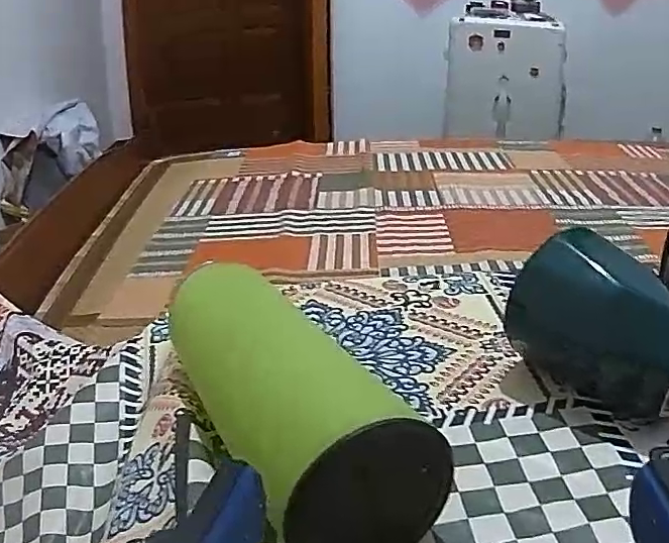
does the green cup @ (304, 411) exceed 10 centimetres in distance from the camera
Reply YES or NO.
Answer:
YES
